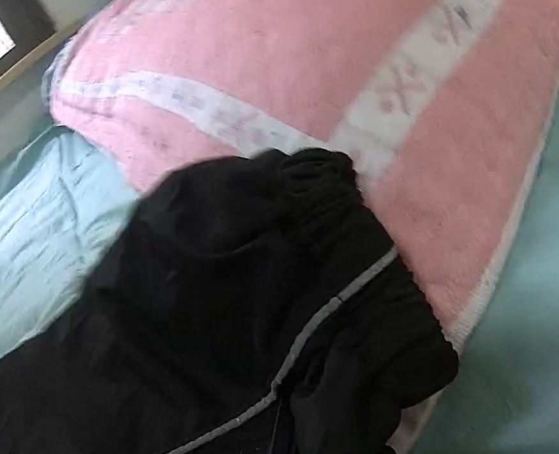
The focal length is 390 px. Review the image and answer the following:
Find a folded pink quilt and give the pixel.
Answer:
[321,45]

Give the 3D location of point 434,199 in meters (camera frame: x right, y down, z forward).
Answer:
(0.058, -0.012, 0.141)

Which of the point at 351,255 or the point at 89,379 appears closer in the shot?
the point at 351,255

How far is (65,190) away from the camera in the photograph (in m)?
0.518

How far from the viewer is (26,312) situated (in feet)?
1.063

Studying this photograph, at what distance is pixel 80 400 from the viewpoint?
137 mm

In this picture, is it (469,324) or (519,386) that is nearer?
(519,386)

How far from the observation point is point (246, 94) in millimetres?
190

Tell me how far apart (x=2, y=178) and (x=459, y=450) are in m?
0.896

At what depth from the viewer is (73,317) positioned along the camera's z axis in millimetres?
163

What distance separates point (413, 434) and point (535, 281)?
7.6 cm

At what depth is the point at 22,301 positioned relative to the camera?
34.5 centimetres

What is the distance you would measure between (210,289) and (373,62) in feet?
0.394

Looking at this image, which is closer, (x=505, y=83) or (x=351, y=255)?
(x=351, y=255)

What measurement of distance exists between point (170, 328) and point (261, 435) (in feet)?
0.162

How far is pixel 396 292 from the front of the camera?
0.105 meters

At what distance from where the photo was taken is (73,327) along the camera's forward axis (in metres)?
0.160

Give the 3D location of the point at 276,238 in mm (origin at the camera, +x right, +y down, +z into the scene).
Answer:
(-1, 3, 123)
